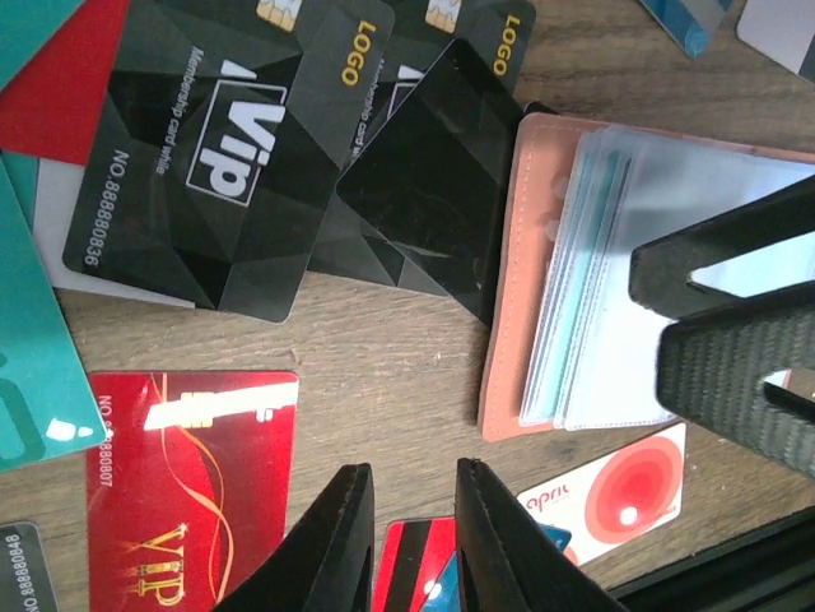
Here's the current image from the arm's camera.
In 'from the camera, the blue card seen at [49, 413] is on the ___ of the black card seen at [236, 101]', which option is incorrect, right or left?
Right.
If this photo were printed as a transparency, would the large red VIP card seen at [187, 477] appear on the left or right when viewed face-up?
Left.
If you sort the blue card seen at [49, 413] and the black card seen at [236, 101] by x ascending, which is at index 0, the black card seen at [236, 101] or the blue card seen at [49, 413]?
The blue card.
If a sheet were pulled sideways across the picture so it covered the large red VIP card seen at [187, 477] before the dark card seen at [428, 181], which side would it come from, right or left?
Left.
